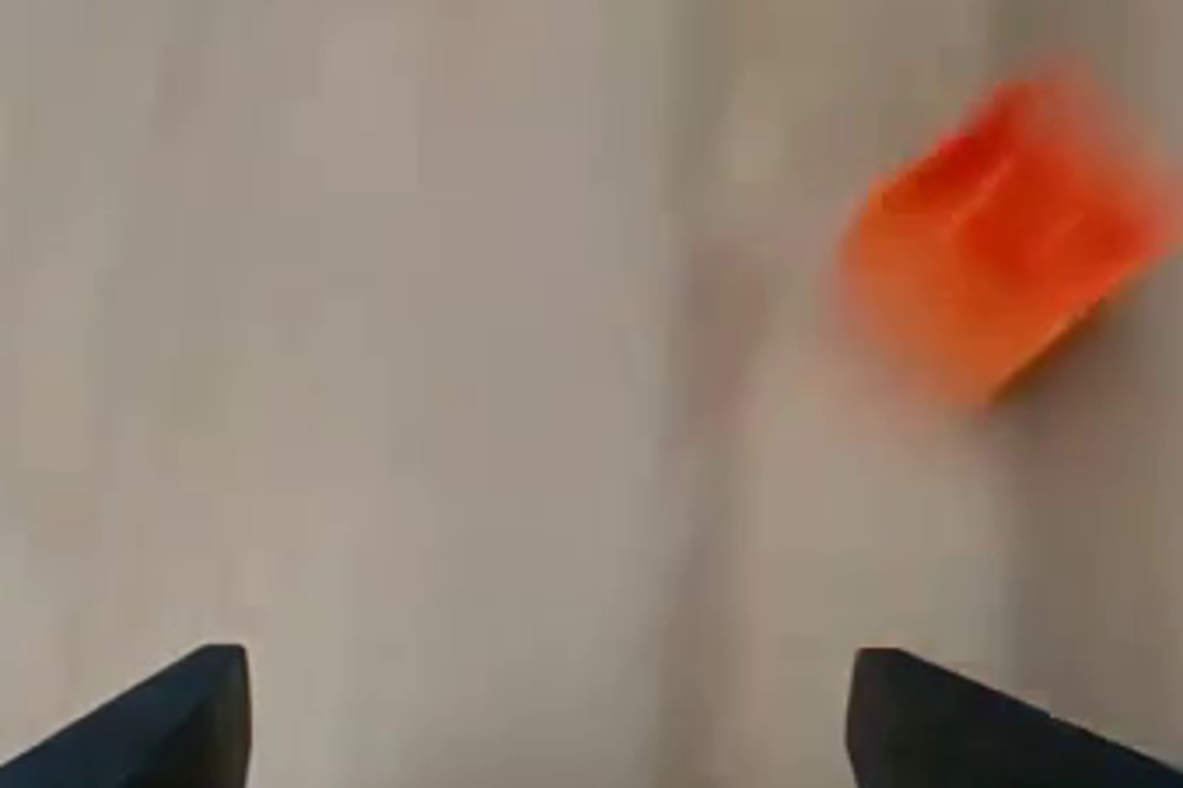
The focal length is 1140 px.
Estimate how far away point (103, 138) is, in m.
0.201
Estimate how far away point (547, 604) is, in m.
0.171
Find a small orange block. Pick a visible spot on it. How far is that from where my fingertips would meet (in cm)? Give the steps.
Where the fingertips would meet: at (548, 718), depth ≈ 11.0 cm
Small orange block: at (1013, 229), depth ≈ 15.5 cm
Forward = object depth − fingertip depth = 15.5 − 11.0 = 4.5 cm
Right of the fingertips ≈ 6.8 cm
Down from the fingertips ≈ -5.9 cm
Total distance = √(forward² + right² + down²) = √(4.5² + 6.8² + (-5.9)²) = 10.1 cm
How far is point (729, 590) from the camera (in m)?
0.168
